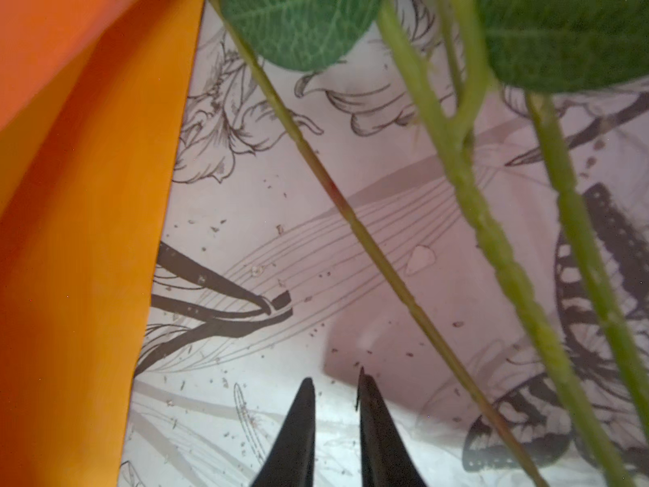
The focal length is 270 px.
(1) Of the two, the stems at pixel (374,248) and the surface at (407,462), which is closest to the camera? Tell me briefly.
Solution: It's the surface at (407,462).
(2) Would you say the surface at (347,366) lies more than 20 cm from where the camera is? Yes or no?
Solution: No.
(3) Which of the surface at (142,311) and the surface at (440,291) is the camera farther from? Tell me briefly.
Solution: the surface at (142,311)
